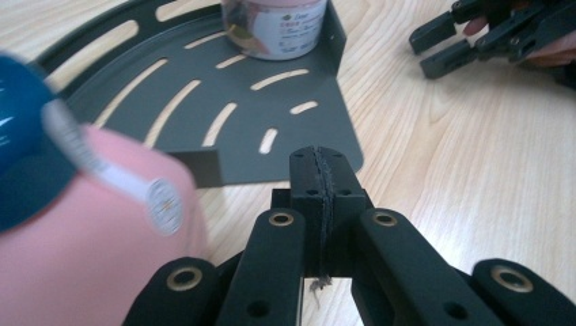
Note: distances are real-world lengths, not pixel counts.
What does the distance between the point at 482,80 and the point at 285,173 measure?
0.225 meters

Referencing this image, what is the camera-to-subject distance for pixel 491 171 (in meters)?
0.220

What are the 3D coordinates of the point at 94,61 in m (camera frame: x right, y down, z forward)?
(-0.154, -0.081, 0.232)

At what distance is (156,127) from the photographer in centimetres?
21.2

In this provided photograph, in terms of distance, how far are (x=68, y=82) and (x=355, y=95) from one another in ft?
0.728

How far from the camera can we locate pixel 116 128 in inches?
8.17

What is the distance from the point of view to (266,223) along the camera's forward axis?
7.2 cm

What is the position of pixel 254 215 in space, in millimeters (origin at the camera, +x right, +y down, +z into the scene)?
(-21, 32, 182)

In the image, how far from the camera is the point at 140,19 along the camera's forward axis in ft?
0.806

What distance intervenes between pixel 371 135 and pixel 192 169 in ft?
0.448

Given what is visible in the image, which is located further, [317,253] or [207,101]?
[207,101]

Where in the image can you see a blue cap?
[25, 148]

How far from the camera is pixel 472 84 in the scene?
27.8 cm

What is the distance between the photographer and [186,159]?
15.9 cm

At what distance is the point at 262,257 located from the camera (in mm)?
61

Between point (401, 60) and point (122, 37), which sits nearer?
point (122, 37)

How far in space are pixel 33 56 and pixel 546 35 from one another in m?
0.406

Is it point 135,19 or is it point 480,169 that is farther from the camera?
point 135,19
